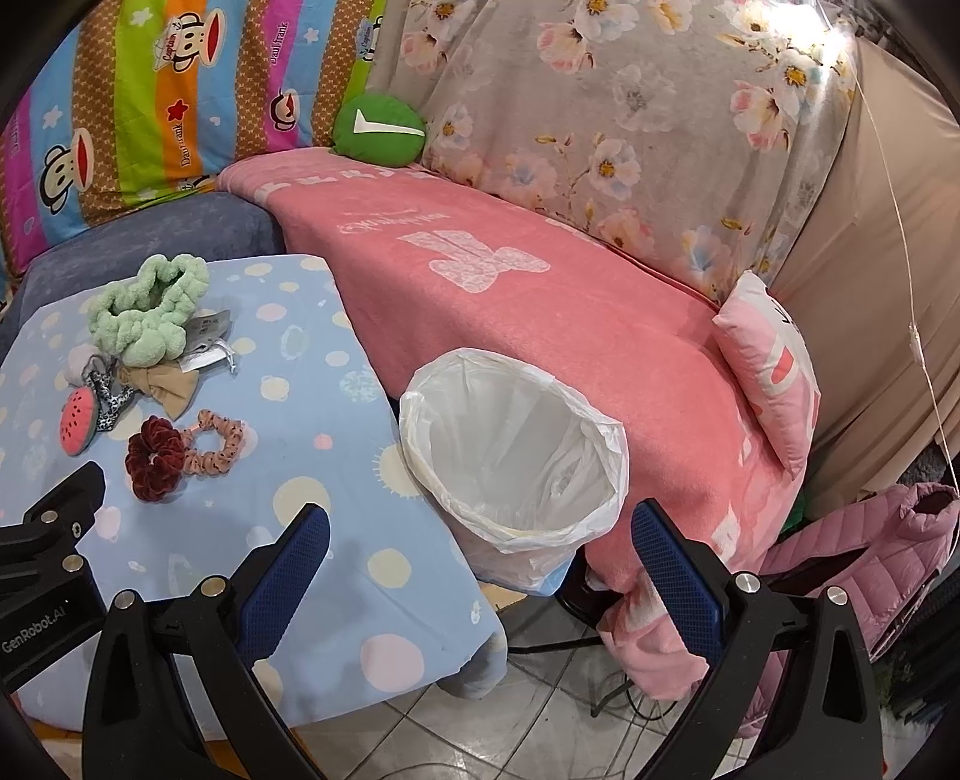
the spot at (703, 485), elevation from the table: 3.1 centimeters.
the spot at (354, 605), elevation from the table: 0.0 centimeters.
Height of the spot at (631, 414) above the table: 3.9 centimeters.
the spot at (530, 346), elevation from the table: 3.6 centimeters.
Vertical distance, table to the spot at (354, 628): 0.0 centimeters.
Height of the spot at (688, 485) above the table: 2.1 centimeters.
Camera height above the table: 29.3 centimeters.
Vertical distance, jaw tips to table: 18.3 centimeters.
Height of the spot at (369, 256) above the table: 2.9 centimeters.
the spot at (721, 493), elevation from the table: 3.2 centimeters.
